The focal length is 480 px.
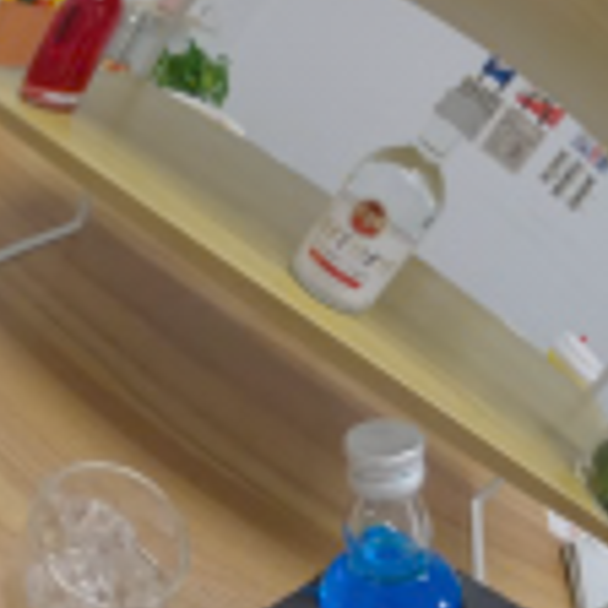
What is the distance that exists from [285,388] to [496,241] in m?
1.73

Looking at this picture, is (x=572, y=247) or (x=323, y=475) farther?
(x=572, y=247)

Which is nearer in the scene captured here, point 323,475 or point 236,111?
point 323,475

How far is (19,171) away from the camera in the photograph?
0.45 metres

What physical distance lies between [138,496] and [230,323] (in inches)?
11.07

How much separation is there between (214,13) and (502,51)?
5.637ft

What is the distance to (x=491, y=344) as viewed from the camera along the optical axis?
0.28m

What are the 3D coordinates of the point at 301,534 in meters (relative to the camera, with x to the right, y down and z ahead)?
(-0.006, 0.151, 0.287)

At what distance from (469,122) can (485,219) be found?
1.87m

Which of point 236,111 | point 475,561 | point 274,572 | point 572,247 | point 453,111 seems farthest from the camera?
point 236,111

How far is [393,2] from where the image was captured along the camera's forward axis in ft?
5.51

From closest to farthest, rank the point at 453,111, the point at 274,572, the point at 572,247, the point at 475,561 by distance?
the point at 453,111 → the point at 274,572 → the point at 475,561 → the point at 572,247

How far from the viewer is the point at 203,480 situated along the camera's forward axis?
11.17 inches

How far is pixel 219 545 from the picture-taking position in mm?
250

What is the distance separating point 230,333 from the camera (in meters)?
0.43

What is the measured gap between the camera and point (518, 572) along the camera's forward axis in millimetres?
354

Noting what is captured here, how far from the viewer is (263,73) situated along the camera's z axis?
1.92 metres

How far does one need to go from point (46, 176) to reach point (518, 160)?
1793 mm

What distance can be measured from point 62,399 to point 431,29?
1.96 metres

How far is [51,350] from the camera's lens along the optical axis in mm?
298

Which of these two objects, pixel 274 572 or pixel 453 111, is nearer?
pixel 453 111

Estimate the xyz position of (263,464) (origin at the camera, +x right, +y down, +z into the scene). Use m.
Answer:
(-0.031, 0.113, 0.324)

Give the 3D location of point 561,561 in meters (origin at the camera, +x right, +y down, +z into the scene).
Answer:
(0.271, 0.277, 0.400)
